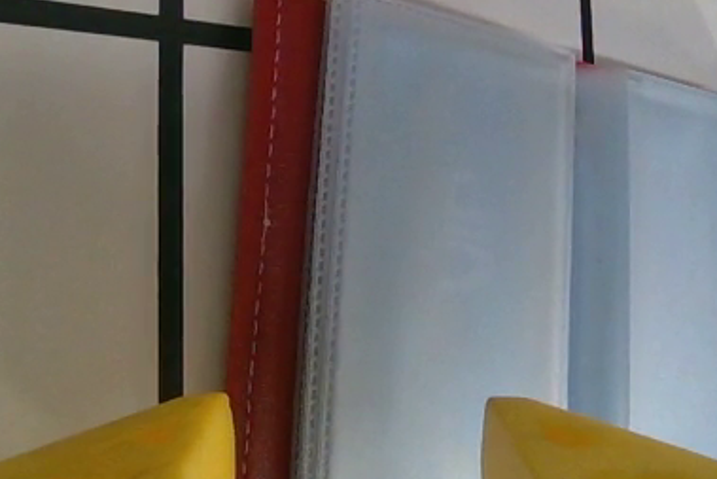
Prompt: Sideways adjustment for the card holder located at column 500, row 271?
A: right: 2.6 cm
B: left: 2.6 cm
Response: A: right: 2.6 cm

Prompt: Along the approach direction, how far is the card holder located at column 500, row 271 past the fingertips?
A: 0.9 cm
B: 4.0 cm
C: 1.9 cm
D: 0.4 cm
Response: B: 4.0 cm

